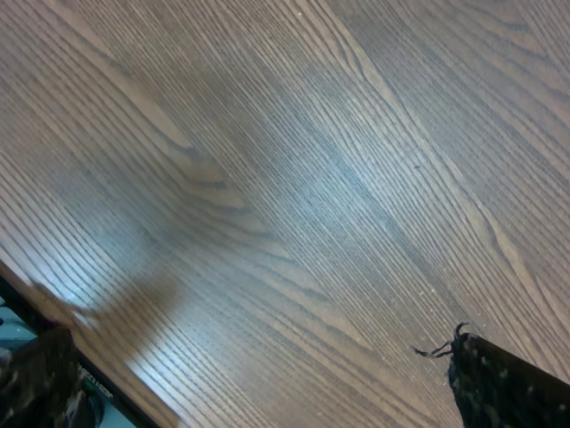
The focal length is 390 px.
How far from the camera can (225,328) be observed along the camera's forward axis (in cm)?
35.4

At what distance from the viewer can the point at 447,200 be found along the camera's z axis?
0.35 m

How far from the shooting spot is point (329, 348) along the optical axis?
1.204ft

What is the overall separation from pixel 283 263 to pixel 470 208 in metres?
0.18

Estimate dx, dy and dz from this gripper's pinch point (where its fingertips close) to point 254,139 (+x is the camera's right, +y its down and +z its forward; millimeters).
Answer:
(-21, -97, 236)

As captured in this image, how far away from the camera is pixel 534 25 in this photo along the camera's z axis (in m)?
0.34

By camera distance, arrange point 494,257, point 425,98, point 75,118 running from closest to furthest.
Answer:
point 75,118 → point 425,98 → point 494,257

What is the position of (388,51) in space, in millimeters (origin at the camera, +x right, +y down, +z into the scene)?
(88, -138, 331)

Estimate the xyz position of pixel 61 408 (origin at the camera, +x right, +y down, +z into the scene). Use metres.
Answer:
(-0.052, 0.045, 0.086)

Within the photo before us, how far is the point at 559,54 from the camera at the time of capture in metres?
0.34

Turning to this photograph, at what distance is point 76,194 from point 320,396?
292 millimetres

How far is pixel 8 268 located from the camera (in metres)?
0.33

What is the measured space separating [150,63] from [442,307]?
34.1 cm

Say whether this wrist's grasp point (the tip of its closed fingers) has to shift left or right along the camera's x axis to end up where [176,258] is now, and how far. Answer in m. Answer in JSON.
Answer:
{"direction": "left", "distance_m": 0.092}

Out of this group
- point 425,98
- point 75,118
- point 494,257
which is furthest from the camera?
point 494,257

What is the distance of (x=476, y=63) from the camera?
1.113 feet

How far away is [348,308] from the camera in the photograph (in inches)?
14.27

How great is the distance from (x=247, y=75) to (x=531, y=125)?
256 millimetres

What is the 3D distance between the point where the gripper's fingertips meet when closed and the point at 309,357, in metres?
0.29

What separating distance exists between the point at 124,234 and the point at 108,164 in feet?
0.20

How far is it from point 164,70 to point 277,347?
0.871 ft

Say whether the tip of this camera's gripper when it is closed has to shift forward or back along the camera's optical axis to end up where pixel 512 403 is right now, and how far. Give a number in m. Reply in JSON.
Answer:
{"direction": "back", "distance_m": 0.020}

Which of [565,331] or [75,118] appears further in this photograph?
[565,331]

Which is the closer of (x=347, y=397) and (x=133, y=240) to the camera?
(x=133, y=240)

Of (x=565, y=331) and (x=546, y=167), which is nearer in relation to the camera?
(x=546, y=167)

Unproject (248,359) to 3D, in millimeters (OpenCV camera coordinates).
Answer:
(-35, 137, 361)

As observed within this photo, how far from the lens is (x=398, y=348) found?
37.3cm
